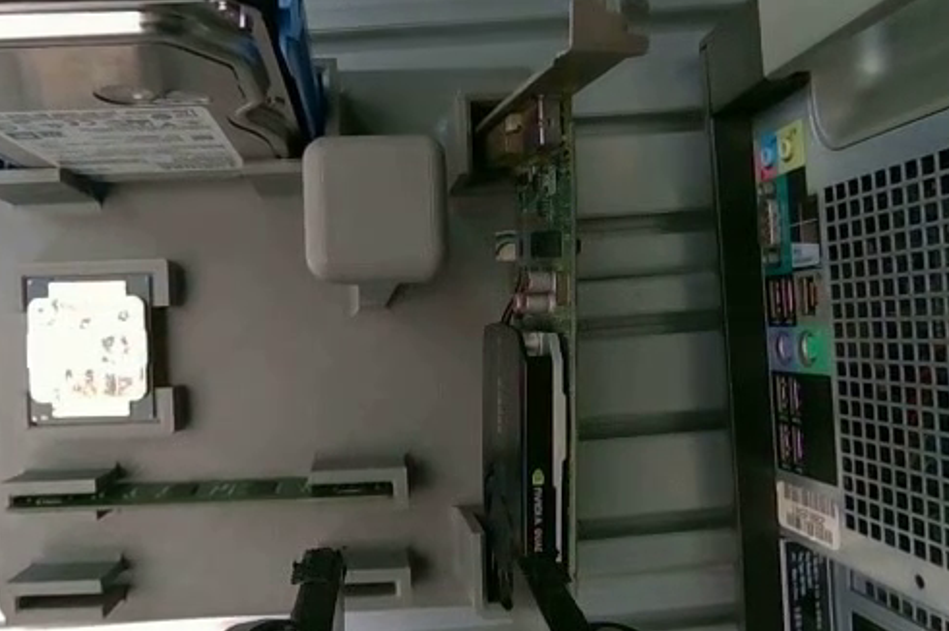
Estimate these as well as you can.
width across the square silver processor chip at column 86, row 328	0.044 m
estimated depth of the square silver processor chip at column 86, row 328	0.278 m
